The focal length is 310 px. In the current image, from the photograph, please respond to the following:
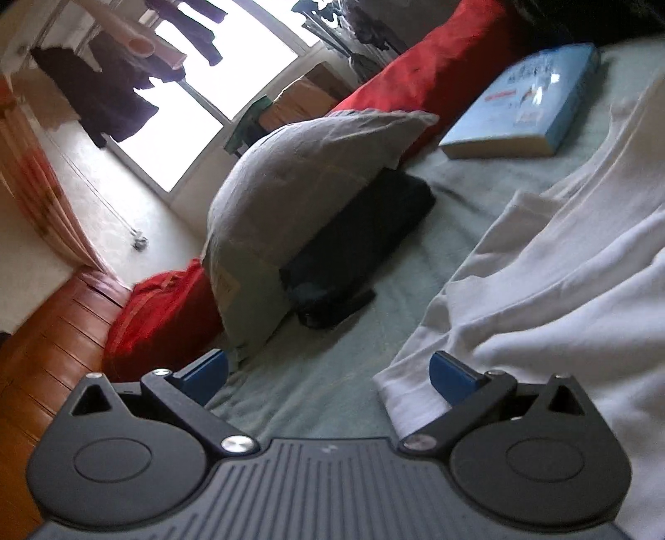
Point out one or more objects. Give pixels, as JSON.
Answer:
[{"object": "bright window", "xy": [216, 96]}]

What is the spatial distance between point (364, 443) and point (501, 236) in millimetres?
199

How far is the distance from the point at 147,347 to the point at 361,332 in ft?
1.933

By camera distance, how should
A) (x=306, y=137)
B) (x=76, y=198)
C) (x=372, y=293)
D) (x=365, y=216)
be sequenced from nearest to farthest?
(x=372, y=293), (x=365, y=216), (x=306, y=137), (x=76, y=198)

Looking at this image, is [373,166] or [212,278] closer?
[373,166]

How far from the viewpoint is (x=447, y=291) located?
205mm

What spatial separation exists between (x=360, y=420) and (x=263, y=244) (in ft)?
0.952

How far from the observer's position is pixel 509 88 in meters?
0.317

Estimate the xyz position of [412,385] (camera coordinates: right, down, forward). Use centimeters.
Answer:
(5.3, 6.7, 18.5)

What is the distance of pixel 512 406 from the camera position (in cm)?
7.9

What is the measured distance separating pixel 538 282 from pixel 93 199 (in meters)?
2.228

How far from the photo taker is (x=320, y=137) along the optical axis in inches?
16.77

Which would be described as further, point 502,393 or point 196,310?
point 196,310

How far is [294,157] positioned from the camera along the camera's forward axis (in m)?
0.435

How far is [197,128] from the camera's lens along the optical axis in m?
2.010

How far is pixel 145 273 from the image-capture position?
1.628 m

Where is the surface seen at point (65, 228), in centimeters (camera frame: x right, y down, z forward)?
(-125.5, -24.8, 106.2)

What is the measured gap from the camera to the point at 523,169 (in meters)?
0.247
